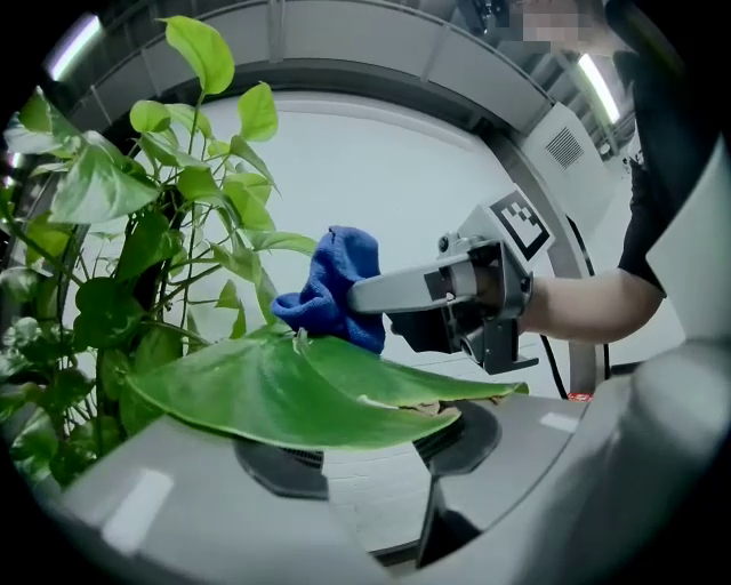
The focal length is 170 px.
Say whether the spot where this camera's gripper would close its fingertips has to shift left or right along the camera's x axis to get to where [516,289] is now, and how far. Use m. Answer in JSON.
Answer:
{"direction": "right", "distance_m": 0.104}

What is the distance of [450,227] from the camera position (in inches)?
30.32

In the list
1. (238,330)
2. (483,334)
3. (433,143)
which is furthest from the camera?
(433,143)

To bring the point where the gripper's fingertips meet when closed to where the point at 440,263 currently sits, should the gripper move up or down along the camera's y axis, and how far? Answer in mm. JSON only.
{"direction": "up", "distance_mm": 73}

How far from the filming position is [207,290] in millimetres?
461

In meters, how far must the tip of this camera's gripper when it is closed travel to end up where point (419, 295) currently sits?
0.059

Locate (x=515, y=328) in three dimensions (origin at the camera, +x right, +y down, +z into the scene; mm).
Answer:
(133, 34, 121)

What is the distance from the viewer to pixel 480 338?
126 mm

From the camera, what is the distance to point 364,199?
0.709 m

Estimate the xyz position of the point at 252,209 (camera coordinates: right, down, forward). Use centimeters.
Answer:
(-13.6, -9.8, 17.7)

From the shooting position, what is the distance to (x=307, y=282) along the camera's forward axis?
12.6 cm

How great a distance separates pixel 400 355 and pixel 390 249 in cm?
39.4

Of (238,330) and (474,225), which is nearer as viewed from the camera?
(474,225)

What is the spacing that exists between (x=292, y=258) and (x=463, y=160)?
4.802 feet

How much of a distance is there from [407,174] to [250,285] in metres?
0.930

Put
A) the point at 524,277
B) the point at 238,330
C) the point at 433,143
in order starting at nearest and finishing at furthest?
the point at 524,277, the point at 238,330, the point at 433,143

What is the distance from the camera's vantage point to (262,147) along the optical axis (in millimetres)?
703

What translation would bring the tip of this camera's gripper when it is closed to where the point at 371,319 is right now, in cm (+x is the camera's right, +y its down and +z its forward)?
(-0.2, -2.9, 3.0)

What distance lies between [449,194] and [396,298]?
1.031m

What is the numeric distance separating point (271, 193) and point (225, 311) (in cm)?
51.1

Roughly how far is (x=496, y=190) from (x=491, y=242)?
1517 mm

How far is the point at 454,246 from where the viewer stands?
0.154 meters

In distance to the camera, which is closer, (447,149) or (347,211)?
(347,211)

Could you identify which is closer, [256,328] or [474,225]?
[474,225]

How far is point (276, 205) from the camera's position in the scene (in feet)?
2.023

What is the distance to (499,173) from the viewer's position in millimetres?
1183

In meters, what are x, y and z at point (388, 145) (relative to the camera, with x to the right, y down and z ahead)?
(0.155, -0.917, 0.898)
